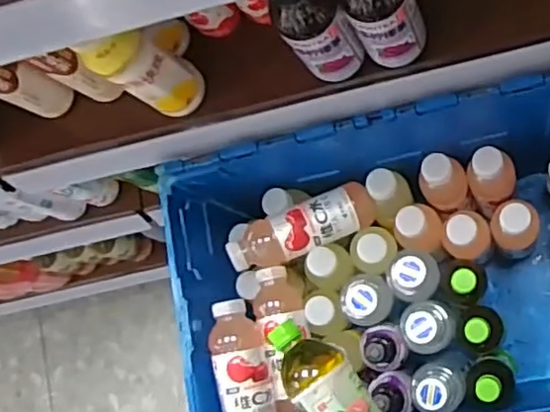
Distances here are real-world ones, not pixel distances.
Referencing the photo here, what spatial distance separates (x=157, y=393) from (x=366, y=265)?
1.02 meters

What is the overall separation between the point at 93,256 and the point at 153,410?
0.45 metres

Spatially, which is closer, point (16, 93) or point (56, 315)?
point (16, 93)

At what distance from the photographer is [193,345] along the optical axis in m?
0.81

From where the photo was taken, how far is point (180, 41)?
82.8 cm

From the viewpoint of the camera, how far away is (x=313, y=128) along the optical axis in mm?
771

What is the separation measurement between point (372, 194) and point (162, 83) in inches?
11.19

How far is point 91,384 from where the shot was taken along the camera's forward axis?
176.9cm

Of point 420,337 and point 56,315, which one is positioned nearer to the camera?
point 420,337

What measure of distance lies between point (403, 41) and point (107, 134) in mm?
449

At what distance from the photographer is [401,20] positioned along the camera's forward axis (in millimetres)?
627

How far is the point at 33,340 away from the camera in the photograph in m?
1.87

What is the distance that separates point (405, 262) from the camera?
0.75m

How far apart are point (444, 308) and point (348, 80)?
314mm

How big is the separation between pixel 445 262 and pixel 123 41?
466 mm

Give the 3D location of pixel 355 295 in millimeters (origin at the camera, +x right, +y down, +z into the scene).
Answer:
(102, 112, 774)

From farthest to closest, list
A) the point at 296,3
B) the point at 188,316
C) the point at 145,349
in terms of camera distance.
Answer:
1. the point at 145,349
2. the point at 188,316
3. the point at 296,3

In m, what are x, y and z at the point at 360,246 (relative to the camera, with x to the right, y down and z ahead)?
(0.114, 0.052, 0.815)

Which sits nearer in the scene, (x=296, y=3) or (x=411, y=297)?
(x=296, y=3)

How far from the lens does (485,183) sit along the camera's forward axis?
0.81m

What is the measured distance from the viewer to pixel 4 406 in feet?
6.06

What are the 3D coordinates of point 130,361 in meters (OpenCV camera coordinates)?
(-0.358, 0.405, 1.709)

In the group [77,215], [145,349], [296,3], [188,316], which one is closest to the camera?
[296,3]
